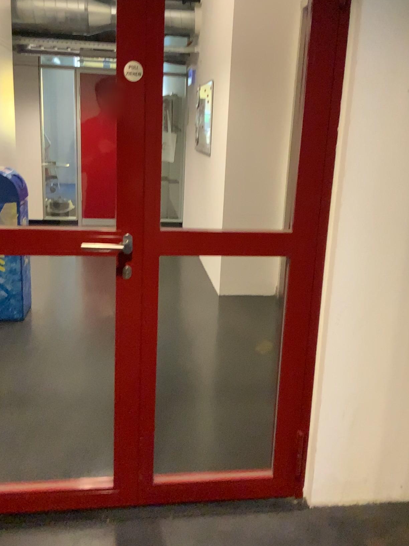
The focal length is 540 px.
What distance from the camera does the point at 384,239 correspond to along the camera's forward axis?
1.91 metres

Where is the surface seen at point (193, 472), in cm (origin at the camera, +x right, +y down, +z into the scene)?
(-4, 80, 219)

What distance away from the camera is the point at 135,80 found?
66.3 inches

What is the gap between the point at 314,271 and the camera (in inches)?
76.9

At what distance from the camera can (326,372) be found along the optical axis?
202cm

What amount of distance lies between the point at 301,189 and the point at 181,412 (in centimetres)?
147

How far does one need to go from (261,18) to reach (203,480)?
11.7 ft

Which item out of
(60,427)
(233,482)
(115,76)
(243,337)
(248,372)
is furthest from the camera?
(243,337)

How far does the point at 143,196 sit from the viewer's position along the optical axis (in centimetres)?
180

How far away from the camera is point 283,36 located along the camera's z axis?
424cm

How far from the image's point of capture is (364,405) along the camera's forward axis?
6.84 ft

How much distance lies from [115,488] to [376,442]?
103 cm

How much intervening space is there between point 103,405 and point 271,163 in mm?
2544

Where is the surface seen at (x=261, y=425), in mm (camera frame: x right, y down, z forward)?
(285, 761, 2711)

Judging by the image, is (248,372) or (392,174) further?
(248,372)

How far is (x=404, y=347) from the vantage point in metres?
2.04

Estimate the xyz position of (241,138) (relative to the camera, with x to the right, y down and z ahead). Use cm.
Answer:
(31, -113, 448)

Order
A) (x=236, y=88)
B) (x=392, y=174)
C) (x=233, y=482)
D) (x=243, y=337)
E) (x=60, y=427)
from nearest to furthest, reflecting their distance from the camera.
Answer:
1. (x=392, y=174)
2. (x=233, y=482)
3. (x=60, y=427)
4. (x=243, y=337)
5. (x=236, y=88)

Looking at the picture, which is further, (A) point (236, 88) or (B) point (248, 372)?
(A) point (236, 88)

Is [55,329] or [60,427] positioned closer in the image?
[60,427]

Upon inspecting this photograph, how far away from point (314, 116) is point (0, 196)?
2778 mm

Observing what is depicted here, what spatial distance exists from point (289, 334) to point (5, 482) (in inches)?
48.1

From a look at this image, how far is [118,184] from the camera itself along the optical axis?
1788 millimetres
